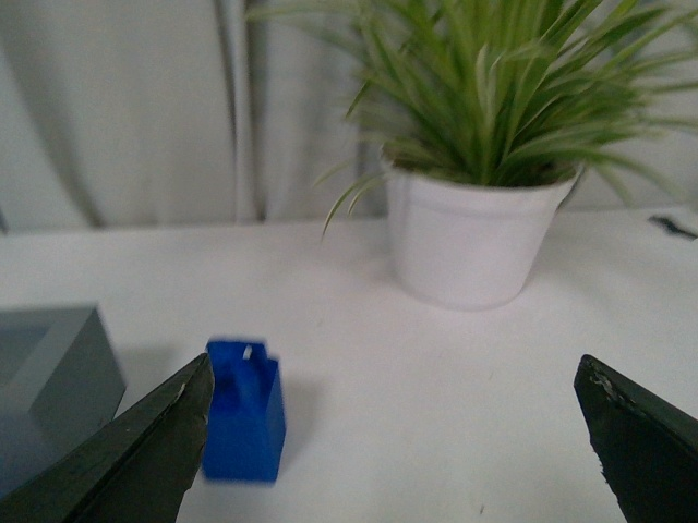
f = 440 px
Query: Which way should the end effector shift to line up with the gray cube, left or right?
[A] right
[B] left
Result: [B]
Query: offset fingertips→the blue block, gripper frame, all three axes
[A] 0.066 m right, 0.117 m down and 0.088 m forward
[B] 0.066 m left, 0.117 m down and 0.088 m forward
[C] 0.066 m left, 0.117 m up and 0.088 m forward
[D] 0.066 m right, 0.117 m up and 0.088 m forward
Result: [B]
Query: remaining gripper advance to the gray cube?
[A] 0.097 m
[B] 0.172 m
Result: [A]
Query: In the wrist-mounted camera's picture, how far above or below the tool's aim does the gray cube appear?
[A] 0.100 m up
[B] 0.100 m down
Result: [B]
